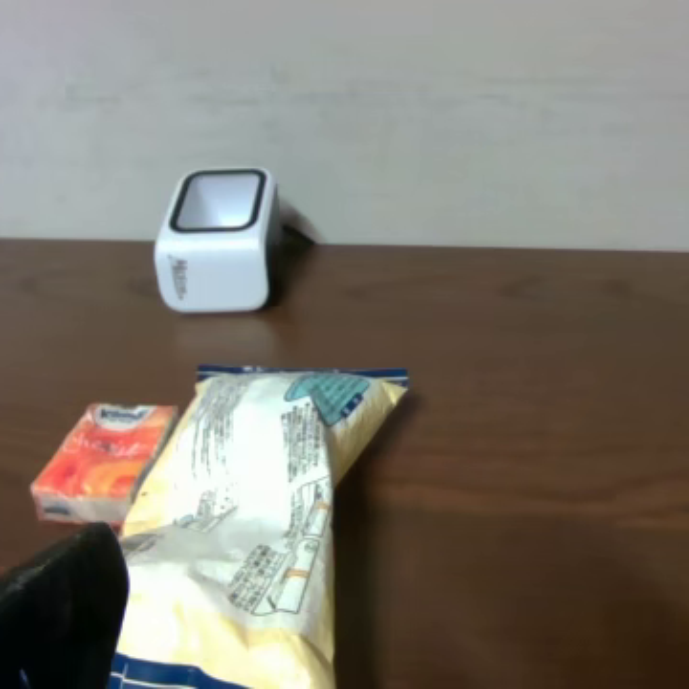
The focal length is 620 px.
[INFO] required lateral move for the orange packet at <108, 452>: Left
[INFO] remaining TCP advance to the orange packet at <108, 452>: 19.3 centimetres
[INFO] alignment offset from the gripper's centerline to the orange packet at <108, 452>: Left: 16.6 centimetres / down: 11.3 centimetres
